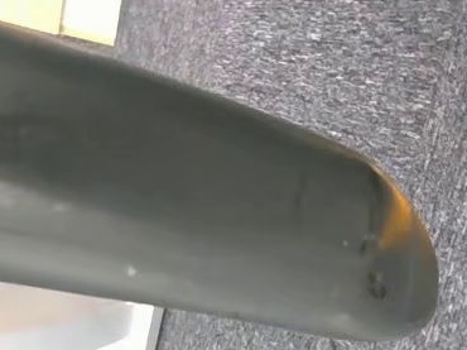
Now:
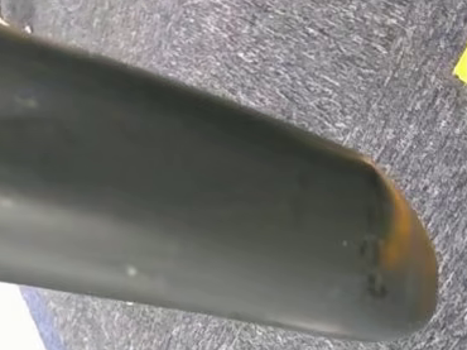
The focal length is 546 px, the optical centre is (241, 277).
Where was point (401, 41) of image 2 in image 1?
[433, 122]
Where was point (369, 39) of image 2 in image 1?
[397, 128]
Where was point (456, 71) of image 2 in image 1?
out of view
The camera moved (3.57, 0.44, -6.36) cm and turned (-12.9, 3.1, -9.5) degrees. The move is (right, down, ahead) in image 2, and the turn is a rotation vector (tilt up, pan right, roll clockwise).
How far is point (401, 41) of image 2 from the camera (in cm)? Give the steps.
Same point in image 1: (433, 122)
Lens distortion: small
Corrected for the turn = (433, 122) rotated by (12.9, -3.1, 9.5) degrees = (451, 18)
Parallax in x = 451 - 401 = 50 px
Pixels from centre = 451 - 241 = 210 px
Depth = (focal length * move right - pixels from centre * move ahead) / parallax = (546 * 3.57 - 210 * (-6.36)) / 50 = (1949.22 - (-1335.6)) / 50 = 3284.82 / 50 = 65.7 cm
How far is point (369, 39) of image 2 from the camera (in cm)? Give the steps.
Same point in image 1: (397, 128)
Lens distortion: small
Corrected for the turn = (397, 128) rotated by (12.9, -3.1, 9.5) degrees = (412, 18)
Parallax in x = 412 - 369 = 43 px
Pixels from centre = 412 - 241 = 171 px
Depth = (focal length * move right - pixels from centre * move ahead) / parallax = (546 * 3.57 - 171 * (-6.36)) / 43 = (1949.22 - (-1087.56)) / 43 = 3036.78 / 43 = 70.6 cm
